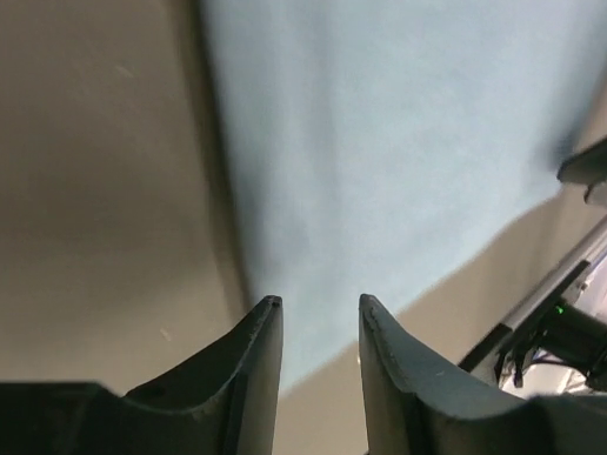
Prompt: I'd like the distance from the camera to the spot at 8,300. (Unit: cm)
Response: 11.8 cm, roughly.

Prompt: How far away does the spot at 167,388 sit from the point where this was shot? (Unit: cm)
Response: That's 7.5 cm.

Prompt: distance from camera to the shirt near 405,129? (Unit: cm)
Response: The camera is 18.2 cm from the shirt near 405,129.

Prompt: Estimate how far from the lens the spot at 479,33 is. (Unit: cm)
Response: 18.6 cm from the camera.

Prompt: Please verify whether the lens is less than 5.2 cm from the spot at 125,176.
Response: nope

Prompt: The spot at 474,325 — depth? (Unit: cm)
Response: I'd estimate 39.0 cm.

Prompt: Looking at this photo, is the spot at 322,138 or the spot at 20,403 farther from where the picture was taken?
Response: The farther one is the spot at 322,138.

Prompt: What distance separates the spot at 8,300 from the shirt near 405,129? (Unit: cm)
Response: They're about 14.4 cm apart.

